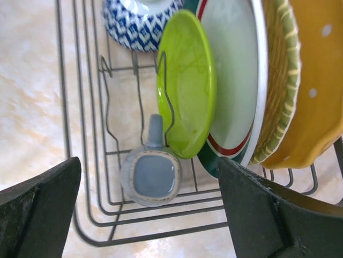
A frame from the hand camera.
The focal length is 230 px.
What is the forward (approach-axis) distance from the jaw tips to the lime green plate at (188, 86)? 9.4 cm
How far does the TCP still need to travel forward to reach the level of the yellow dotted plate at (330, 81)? 5.2 cm
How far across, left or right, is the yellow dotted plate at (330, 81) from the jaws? 12.9 cm right
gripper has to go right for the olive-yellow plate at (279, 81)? yes
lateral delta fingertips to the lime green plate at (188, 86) 3.5 cm right
